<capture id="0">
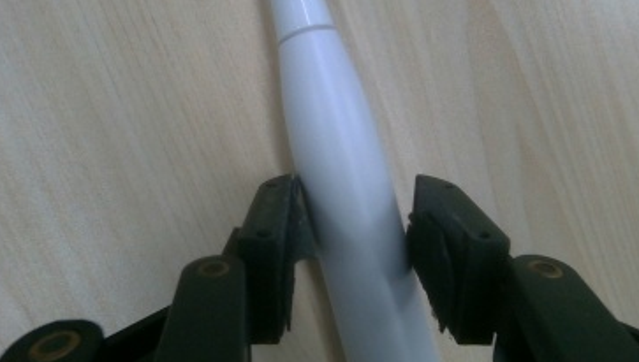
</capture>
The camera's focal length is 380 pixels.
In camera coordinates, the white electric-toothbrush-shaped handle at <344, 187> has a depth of 89 mm.
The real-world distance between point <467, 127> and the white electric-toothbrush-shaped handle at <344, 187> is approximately 59 mm.
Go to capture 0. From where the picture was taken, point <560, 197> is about 132 mm away.
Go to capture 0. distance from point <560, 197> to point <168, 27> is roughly 139 mm
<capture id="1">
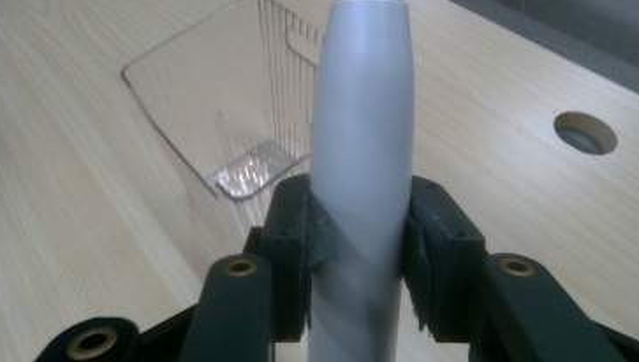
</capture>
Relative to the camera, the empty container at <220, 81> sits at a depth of 240 mm.
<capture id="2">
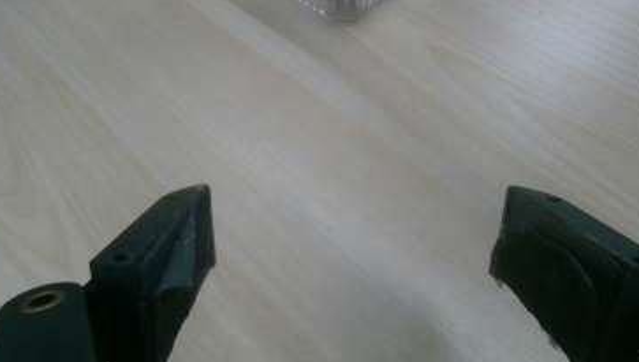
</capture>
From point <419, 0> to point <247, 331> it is 198 mm.
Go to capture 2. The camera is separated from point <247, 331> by 136 mm.
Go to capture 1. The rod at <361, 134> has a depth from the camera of 85 mm.
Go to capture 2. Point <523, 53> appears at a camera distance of 200 mm.
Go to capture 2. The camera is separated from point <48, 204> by 160 mm.
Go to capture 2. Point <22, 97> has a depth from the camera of 189 mm.
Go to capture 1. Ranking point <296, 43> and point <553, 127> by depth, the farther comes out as point <553, 127>.
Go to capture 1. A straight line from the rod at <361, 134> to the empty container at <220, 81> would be 178 mm long.
